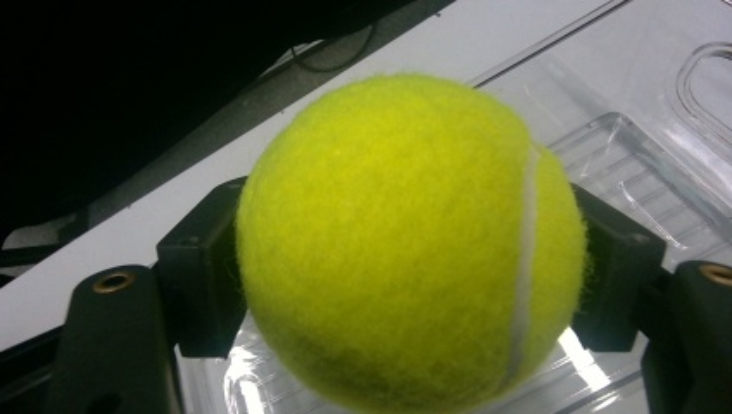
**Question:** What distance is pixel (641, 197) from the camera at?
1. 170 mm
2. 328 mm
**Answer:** 1

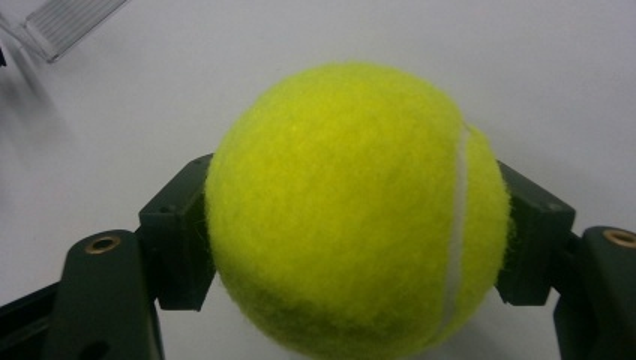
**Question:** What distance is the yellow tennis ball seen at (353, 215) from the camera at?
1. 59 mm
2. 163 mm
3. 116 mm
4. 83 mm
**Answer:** 1

